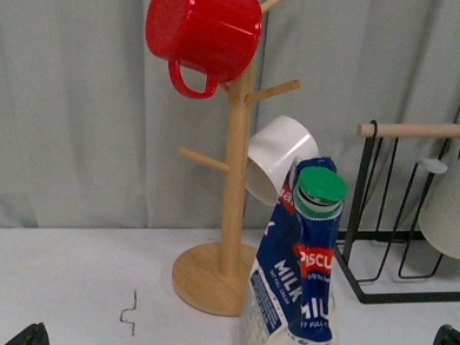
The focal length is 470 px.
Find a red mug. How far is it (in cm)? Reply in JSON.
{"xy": [204, 25], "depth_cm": 34.6}
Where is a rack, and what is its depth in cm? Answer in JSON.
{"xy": [375, 257], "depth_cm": 58.0}
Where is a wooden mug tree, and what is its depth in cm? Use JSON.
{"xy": [211, 272], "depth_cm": 52.7}
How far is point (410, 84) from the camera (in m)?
0.512
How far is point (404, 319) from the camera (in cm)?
48.8
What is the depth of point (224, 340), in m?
0.458
